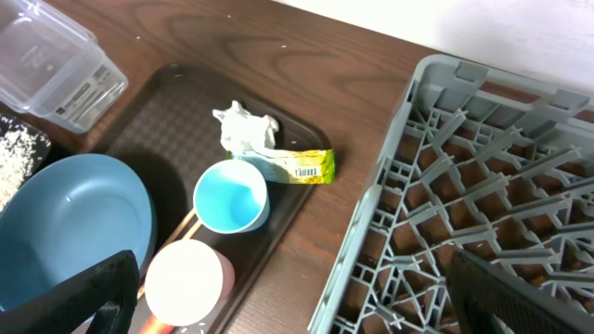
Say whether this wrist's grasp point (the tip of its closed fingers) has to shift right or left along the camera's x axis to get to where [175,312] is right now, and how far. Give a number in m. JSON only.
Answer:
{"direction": "left", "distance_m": 0.109}

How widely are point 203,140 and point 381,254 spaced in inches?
11.03

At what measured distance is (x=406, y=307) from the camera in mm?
327

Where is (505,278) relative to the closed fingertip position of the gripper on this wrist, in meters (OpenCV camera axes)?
(0.051, -0.007, -0.023)

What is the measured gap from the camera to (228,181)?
34.4 centimetres

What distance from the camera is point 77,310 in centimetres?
6.7

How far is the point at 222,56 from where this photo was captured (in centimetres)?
47.6

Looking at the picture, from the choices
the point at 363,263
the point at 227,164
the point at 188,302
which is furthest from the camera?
the point at 363,263

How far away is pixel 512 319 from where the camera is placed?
0.067 m

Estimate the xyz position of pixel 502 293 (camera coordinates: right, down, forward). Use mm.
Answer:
(48, 30, 69)

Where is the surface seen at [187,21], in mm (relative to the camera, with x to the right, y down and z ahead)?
(-180, -244, 507)

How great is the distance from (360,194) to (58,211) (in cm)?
40.5

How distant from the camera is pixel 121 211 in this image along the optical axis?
402 millimetres

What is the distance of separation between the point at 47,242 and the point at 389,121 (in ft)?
1.597

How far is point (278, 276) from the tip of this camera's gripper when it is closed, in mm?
283

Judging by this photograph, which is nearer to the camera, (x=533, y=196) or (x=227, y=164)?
(x=227, y=164)

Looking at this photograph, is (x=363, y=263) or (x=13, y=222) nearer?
(x=363, y=263)

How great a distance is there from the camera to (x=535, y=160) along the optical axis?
1.205ft

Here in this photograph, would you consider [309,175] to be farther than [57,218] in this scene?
No

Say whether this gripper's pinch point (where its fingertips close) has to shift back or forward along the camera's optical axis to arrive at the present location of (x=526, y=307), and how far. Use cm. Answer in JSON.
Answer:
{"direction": "back", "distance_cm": 3.2}

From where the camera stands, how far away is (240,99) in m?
0.445

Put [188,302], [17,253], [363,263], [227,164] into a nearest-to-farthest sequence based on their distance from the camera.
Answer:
1. [188,302]
2. [227,164]
3. [363,263]
4. [17,253]

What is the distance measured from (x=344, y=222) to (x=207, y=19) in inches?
15.72

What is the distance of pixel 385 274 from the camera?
34.1 cm

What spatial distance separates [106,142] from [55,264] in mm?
175

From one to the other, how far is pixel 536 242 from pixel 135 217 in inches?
19.01

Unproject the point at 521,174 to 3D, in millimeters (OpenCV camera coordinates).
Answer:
(270, 11, 356)
